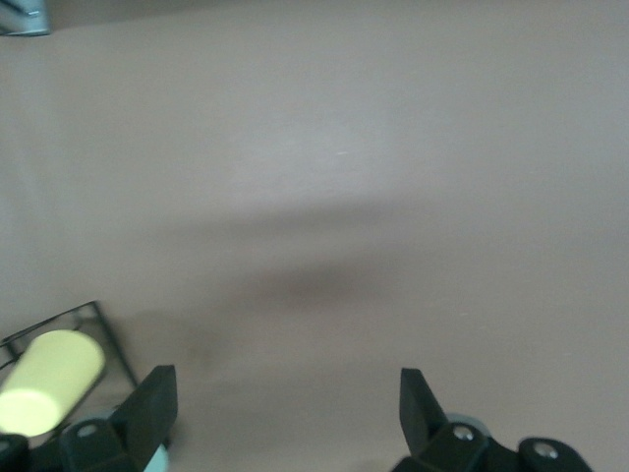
- hand-frame displacement to the yellow cup near [50, 383] (cm; count right and up and forward as positive): [-23.7, -9.9, +18.1]
